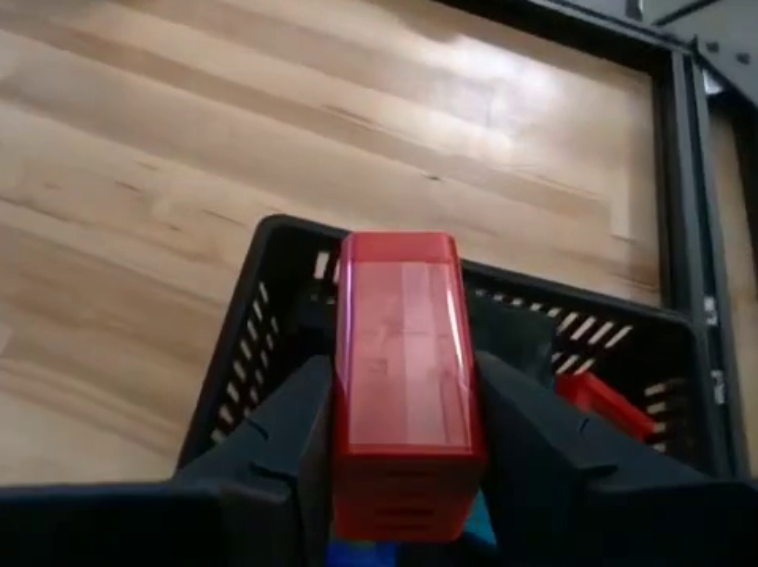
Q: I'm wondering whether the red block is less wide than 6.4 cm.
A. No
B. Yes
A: B
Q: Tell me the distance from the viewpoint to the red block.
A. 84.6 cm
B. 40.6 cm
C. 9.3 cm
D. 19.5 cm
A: C
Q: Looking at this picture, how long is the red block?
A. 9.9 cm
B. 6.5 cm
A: B
